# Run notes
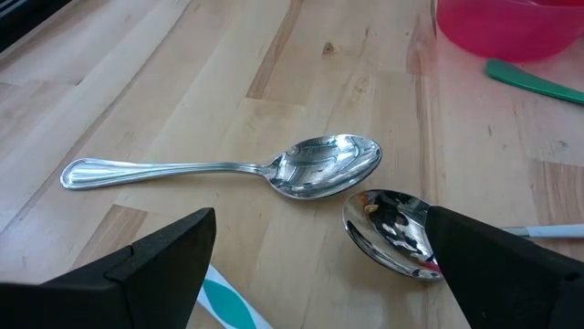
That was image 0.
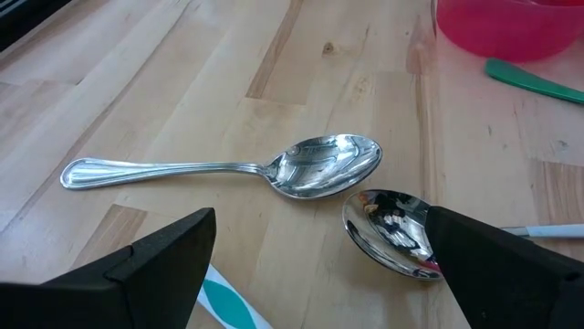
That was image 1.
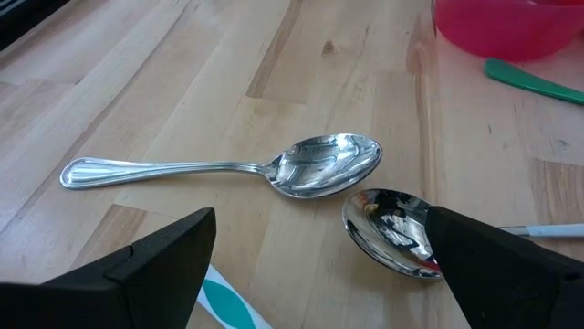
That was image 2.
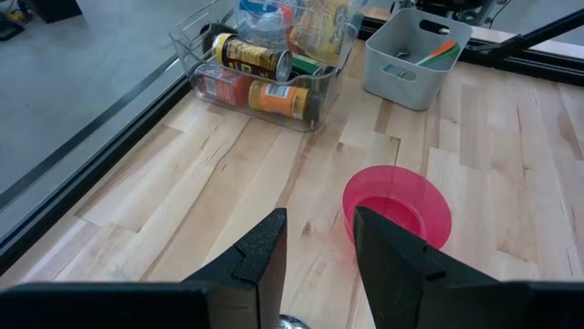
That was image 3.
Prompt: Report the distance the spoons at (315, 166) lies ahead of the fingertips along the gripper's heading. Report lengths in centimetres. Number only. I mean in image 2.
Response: 4.9

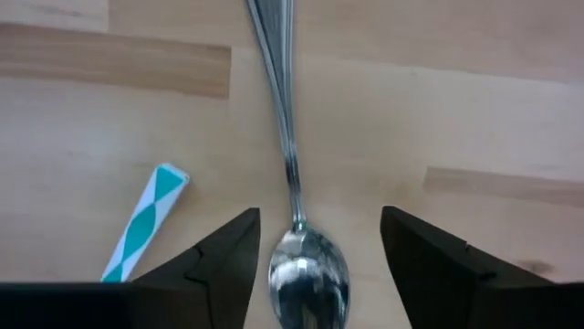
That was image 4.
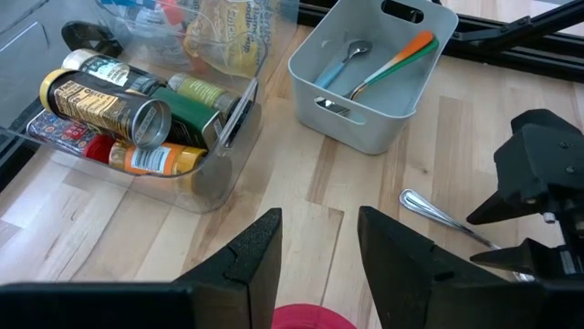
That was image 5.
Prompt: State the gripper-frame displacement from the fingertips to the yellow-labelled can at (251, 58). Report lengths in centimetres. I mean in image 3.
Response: left by 7.4, up by 5.8, forward by 36.2

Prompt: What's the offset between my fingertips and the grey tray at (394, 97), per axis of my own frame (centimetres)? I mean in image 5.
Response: right by 11.9, up by 1.0, forward by 29.6

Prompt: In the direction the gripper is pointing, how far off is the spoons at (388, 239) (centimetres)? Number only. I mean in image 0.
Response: 1.4

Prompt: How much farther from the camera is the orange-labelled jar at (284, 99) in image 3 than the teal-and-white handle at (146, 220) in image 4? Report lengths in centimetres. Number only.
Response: 30.6

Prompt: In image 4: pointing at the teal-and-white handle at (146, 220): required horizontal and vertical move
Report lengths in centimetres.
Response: left by 7.8, down by 1.3

